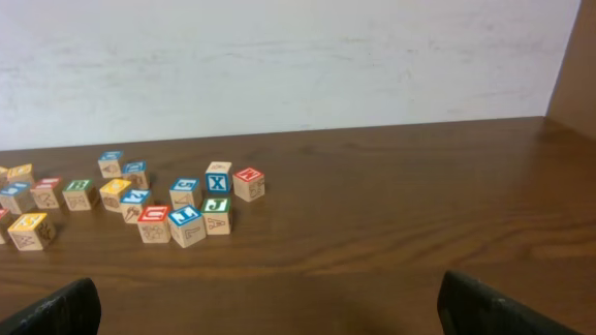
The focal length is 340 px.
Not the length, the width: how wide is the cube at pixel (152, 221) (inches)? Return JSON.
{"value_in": 1.3}
